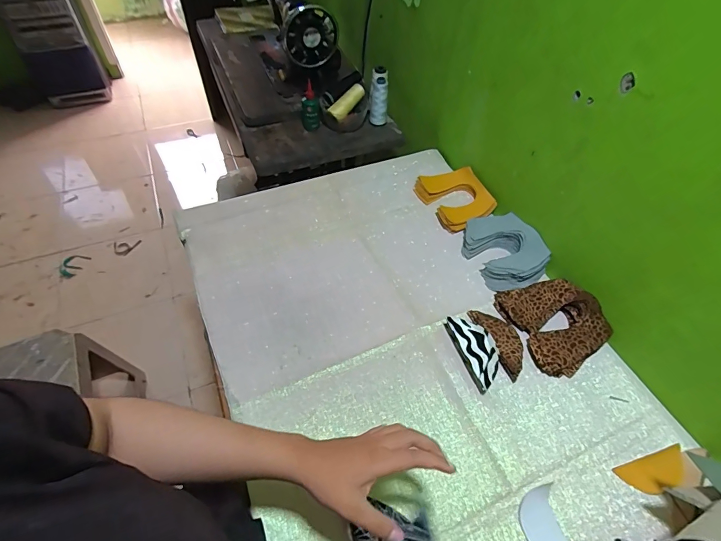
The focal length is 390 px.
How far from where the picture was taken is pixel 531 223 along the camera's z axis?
74.5cm

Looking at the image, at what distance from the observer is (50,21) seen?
179.8 cm

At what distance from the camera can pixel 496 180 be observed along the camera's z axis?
0.798 meters

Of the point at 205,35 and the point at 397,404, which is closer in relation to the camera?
the point at 397,404

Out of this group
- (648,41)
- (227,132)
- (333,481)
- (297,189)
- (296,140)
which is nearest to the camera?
(333,481)

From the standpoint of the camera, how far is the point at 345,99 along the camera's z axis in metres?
0.975

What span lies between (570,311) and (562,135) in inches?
11.32

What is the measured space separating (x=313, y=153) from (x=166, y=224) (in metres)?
1.092

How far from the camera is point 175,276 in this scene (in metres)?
1.593

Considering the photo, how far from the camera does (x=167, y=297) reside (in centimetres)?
154.4

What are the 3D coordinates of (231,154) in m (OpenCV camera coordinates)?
(-0.701, -0.632, 2.140)

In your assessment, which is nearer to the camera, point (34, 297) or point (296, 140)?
point (296, 140)

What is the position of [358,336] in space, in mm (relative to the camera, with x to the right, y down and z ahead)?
(-3, 108, 645)

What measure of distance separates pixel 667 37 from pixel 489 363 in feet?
1.473

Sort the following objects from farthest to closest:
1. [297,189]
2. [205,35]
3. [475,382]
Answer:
[205,35] → [297,189] → [475,382]

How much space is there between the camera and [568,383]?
0.607 m

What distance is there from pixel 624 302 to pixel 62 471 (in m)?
0.704

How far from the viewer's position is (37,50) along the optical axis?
1879 millimetres

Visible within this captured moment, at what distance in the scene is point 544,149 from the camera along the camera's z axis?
656mm

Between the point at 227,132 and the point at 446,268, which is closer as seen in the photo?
the point at 446,268

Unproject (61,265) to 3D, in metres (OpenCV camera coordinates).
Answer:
(-1.175, -0.020, 1.548)

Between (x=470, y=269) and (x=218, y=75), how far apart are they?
962mm

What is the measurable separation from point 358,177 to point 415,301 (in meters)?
0.340
